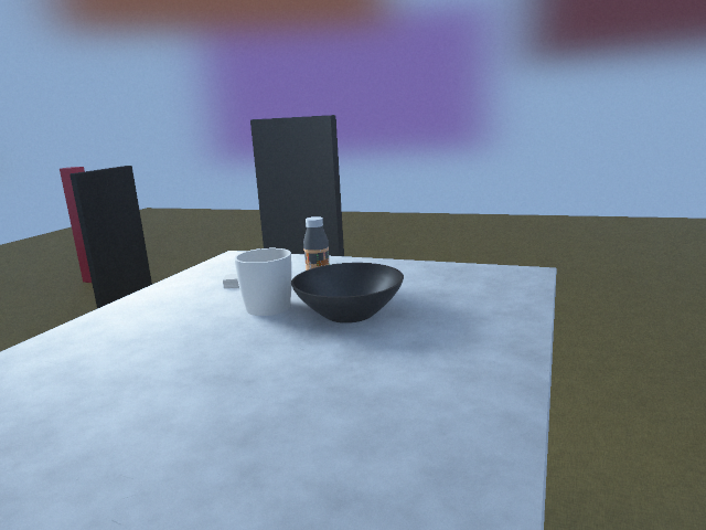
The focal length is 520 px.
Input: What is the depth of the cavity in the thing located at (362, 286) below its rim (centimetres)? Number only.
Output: 5.6
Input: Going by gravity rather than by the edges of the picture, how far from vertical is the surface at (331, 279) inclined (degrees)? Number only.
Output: 38
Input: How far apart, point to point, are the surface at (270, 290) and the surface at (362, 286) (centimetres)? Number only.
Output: 15.5
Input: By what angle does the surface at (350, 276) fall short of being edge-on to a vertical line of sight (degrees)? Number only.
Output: 36
